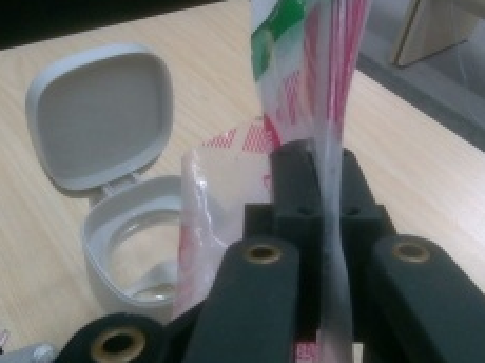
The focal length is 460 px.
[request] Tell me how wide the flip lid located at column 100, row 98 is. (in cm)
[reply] 7.4
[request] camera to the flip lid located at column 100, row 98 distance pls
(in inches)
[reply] 8.9
